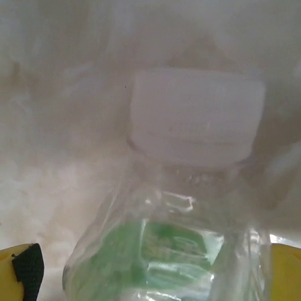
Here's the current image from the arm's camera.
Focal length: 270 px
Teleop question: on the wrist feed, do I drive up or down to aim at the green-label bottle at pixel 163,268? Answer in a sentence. Pointing the TCP at the green-label bottle at pixel 163,268 means moving it in the image down.
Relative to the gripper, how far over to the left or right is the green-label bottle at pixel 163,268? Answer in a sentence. To be in line with the green-label bottle at pixel 163,268, the fingertips should slide 0.5 cm right.
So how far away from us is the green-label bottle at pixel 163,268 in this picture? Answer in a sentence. The green-label bottle at pixel 163,268 sits 10.8 cm from the camera.
